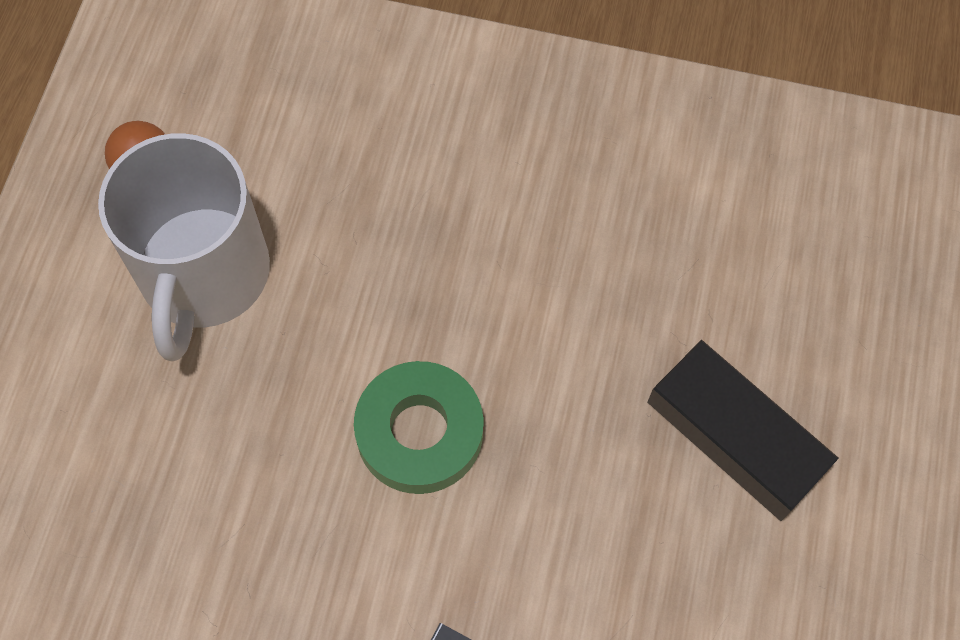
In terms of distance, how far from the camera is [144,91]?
0.810 m

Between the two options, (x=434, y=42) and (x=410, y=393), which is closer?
(x=410, y=393)

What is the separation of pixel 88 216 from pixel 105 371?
0.102m

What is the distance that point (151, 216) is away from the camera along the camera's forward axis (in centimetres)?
75.3

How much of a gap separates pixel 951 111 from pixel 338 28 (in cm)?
127.1

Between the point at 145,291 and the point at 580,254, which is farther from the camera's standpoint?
the point at 580,254

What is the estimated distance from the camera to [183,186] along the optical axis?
745mm

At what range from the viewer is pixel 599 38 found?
1.877 meters

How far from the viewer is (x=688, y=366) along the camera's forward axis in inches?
28.19

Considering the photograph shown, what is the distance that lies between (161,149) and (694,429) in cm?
33.2

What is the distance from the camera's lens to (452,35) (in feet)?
2.719

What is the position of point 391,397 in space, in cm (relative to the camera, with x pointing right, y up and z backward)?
(-4.9, -4.3, -71.5)

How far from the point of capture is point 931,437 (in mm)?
729

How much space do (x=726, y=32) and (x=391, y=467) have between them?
1350mm

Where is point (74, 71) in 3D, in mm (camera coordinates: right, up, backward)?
(-258, 158, -815)

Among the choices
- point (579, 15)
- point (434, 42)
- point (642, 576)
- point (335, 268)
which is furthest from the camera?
point (579, 15)

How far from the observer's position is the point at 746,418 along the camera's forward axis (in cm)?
70.5

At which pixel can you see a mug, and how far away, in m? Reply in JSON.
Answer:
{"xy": [180, 219], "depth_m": 0.772}
